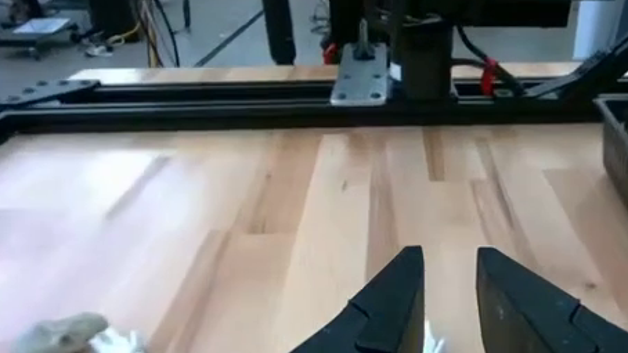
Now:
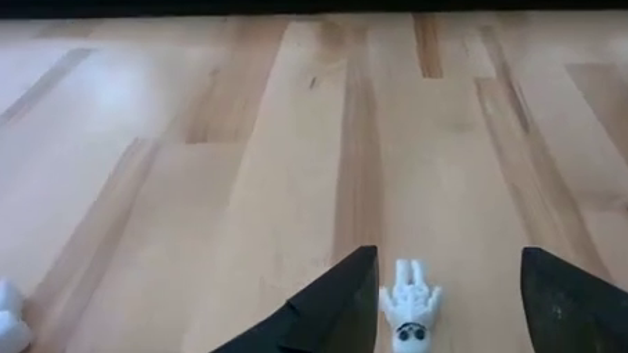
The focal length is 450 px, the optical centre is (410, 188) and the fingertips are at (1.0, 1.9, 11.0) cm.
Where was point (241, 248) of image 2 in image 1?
[297, 314]
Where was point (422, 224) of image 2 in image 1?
[431, 295]
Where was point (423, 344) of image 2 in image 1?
out of view
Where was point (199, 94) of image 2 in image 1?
[257, 194]
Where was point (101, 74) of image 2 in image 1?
[179, 176]
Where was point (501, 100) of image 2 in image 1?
[491, 199]
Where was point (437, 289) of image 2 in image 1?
[441, 341]
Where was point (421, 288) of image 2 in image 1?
[429, 340]
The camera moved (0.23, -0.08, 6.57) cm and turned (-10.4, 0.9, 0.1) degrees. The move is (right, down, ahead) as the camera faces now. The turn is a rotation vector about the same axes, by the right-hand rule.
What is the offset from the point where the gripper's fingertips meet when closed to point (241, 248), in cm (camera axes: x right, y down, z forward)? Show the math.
Match in image 1: (297, 314)
Lens distortion: small
With the camera's turn undone = (297, 314) rotated by (10.4, -0.9, -0.1) degrees = (293, 230)
Parallax in x = 293 - 241 = 52 px
Pixels from centre = 293 - 410 = -117 px
Depth = (focal length * move right - pixels from centre * move ahead) / parallax = (450 * 0.23 - (-117) * 6.57) / 52 = (103.5 - (-768.69)) / 52 = 872.19 / 52 = 16.8 cm
Right of the camera = (x - centre x) * depth / focal length = (241 - 410) * 16.8 / 450 = -6.3 cm
Down from the camera = (y - centre y) * depth / focal length = (248 - 188) * 16.8 / 450 = 2.2 cm
From the fingertips = (right, down, depth) - fingertips = (-6.3, 2.2, 16.8) - (1.0, 1.9, 11.0) = (-7.3, 0.3, 5.8) cm
Between the fingers? no
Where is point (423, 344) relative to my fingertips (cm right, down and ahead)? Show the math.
Match in image 1: out of view, so can't triangulate
Estimated depth ≈ 13.0 cm
Right of the camera = (x - centre x) * depth / focal length = (423 - 410) * 13.0 / 450 = 0.4 cm
Down from the camera = (y - centre y) * depth / focal length = (344 - 188) * 13.0 / 450 = 4.5 cm
From the fingertips = (right, down, depth) - fingertips = (0.4, 4.5, 13.0) - (1.0, 1.9, 11.0) = (-0.6, 2.6, 2.0) cm
Between the fingers? no
